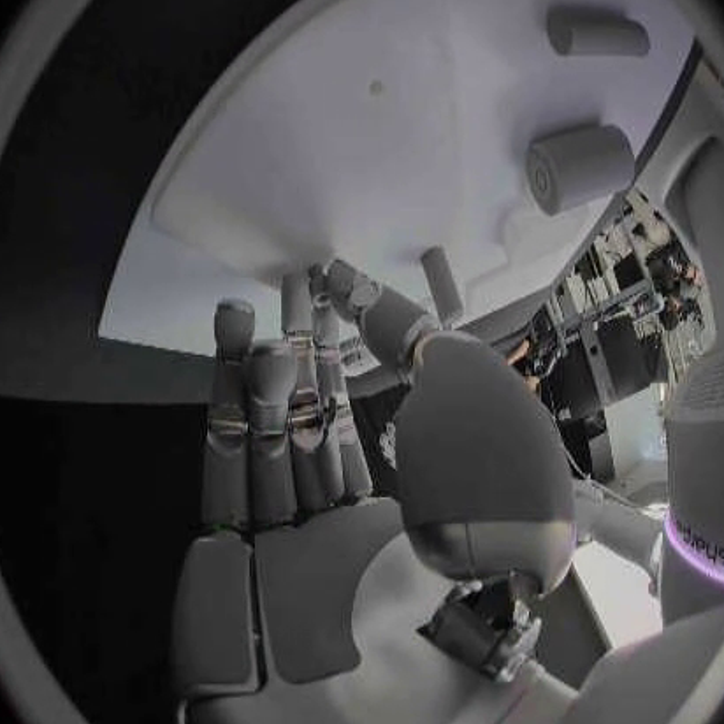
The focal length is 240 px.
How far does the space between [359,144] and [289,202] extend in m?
0.034

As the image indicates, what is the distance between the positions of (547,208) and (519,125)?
0.130 ft

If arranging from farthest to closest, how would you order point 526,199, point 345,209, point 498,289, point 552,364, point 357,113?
point 552,364, point 498,289, point 526,199, point 345,209, point 357,113

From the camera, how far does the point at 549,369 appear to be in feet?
2.982

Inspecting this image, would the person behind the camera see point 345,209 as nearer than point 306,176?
No

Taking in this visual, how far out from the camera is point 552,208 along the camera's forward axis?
8.9 centimetres

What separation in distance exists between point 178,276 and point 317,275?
2.98 inches

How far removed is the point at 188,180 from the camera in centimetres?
6.0

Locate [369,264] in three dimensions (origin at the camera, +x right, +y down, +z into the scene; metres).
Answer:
(0.005, -0.049, 0.143)

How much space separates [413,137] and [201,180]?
0.080 metres

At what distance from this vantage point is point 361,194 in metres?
0.094

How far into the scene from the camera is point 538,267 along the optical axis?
0.236 metres

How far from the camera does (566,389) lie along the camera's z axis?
0.931 metres

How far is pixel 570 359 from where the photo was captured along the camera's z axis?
91.4 cm

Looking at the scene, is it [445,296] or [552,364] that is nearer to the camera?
[445,296]

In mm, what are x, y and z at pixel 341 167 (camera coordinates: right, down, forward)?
(-8, -60, 80)

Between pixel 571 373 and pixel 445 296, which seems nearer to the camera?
pixel 445 296

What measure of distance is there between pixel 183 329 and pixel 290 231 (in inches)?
4.10

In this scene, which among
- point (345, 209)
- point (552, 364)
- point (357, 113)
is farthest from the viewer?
point (552, 364)

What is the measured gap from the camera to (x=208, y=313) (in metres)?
0.136

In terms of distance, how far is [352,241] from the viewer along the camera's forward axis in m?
0.119

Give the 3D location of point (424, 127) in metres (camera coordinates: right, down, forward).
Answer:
(0.023, -0.073, 0.072)

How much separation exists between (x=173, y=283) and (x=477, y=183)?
0.171 metres
